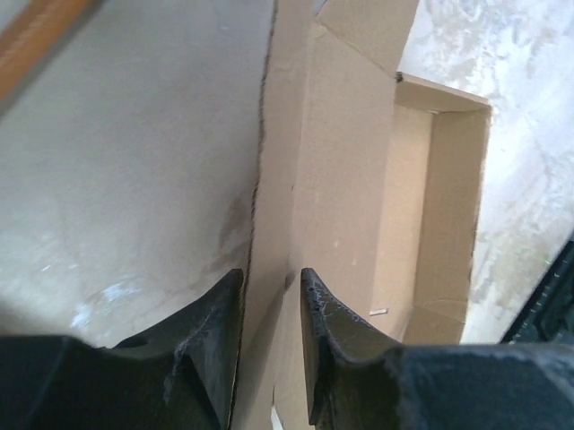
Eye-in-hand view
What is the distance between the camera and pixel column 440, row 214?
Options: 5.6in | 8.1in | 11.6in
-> 11.6in
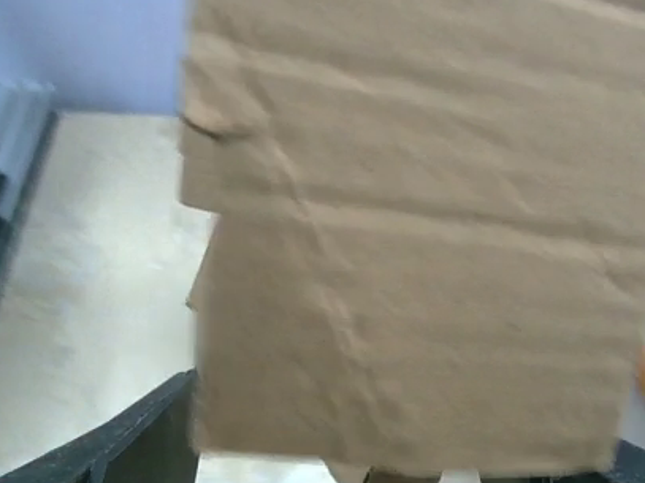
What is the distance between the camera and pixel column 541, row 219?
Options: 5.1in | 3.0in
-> 3.0in
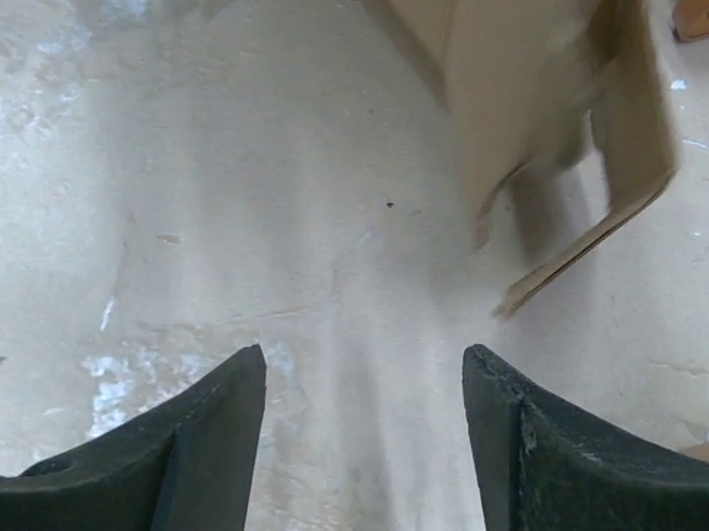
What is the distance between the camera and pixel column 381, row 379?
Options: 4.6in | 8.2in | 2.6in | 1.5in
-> 8.2in
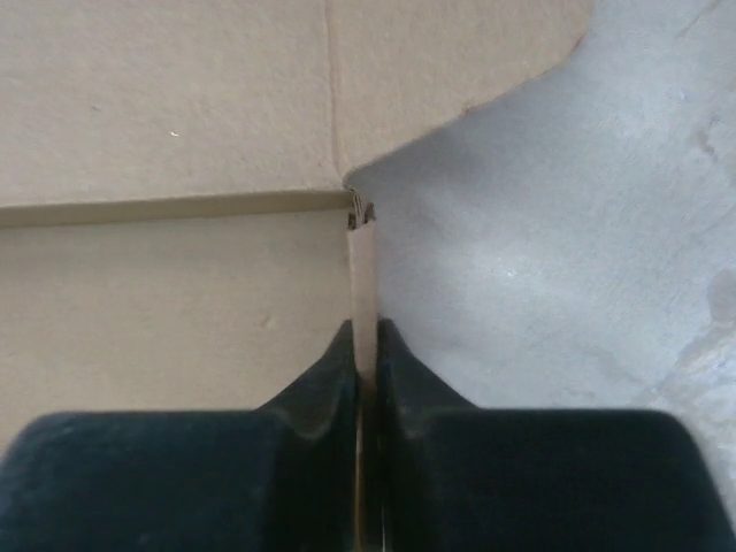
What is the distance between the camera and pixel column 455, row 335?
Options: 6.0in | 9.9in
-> 6.0in
